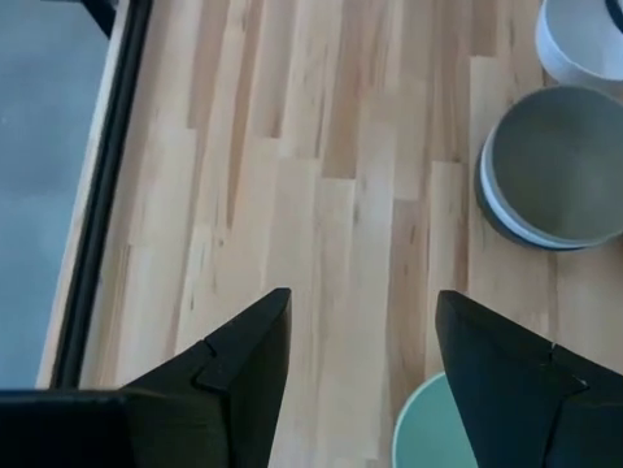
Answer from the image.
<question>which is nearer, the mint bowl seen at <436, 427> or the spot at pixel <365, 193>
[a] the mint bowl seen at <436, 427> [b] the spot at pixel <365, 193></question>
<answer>a</answer>
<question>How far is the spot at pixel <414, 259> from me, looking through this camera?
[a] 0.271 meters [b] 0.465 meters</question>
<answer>b</answer>
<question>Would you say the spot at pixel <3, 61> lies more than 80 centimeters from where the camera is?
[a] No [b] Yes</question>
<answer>b</answer>
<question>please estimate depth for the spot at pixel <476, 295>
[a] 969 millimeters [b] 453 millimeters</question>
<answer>b</answer>
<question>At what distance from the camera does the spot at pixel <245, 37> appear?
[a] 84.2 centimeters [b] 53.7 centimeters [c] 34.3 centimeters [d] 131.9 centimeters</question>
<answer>b</answer>
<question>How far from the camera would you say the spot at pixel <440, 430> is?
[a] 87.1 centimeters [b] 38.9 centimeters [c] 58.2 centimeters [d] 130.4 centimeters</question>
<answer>b</answer>
